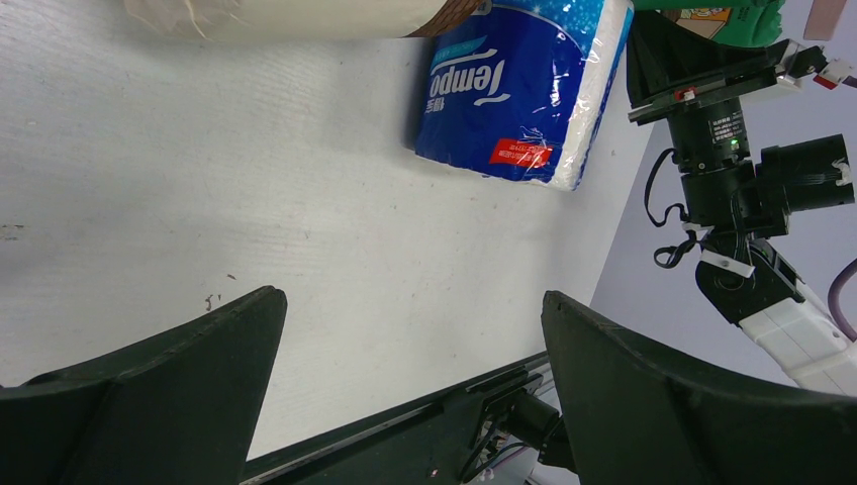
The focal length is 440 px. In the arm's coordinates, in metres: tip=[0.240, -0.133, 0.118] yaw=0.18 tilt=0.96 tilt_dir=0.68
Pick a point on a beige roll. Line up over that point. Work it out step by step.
Beige roll: pixel (230, 20)
Spot straight below the gripper: (237, 214)
Gap right in the picture ~ -0.027 m
Gap up in the picture ~ 0.084 m
Picture right, in the arm's axes = (cos(yaw), sin(yaw)) = (cos(0.18), sin(0.18)) = (0.984, 0.179)
Picture up, in the arm's axes = (-sin(yaw), cos(yaw)) = (-0.179, 0.984)
Move = gap right * picture right + gap up * picture up = -0.027 * (0.984, 0.179) + 0.084 * (-0.179, 0.984) = (-0.042, 0.078) m
New position = tip + move = (0.240, -0.133) + (-0.042, 0.078) = (0.198, -0.055) m
Length of the move = sqrt((-0.042)**2 + 0.078**2) = 0.089 m
Already lined up (within 0.02 m)? 0.089 >= 0.02, so no
